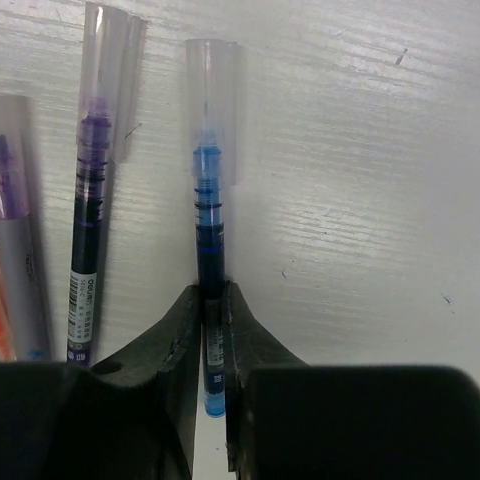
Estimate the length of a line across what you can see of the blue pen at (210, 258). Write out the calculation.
True size ≈ 13.8 cm
Edges: (210, 40), (210, 414)
Size in the image = 414 - 40 = 374 px
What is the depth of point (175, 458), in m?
0.08
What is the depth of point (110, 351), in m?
0.16
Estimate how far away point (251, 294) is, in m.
0.15
